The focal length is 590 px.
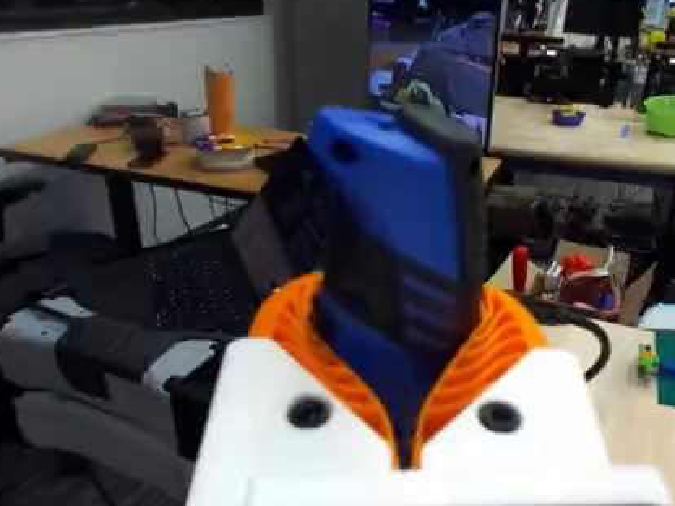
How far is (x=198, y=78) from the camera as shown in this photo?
10.104 feet

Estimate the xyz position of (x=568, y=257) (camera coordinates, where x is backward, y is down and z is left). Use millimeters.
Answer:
(-1217, 9, -487)

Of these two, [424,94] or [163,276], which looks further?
[424,94]

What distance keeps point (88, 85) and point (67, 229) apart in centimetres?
61.2

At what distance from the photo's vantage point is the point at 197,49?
304.2cm

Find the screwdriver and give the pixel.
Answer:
[403, 271]

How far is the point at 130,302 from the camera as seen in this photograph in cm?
89.9

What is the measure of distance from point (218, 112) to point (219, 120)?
28 millimetres

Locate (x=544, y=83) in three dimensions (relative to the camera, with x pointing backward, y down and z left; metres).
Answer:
(-2.939, -0.864, -1.052)

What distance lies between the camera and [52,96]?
7.891ft

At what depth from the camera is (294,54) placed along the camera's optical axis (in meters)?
3.531

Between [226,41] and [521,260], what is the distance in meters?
2.541

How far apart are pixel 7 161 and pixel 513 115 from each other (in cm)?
200.0

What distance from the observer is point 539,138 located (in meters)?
2.259

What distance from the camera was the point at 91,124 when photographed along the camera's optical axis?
2464mm

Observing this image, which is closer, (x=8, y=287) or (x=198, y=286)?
(x=198, y=286)

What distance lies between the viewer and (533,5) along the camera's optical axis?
461.6 centimetres

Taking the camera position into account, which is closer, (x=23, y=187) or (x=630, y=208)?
(x=23, y=187)
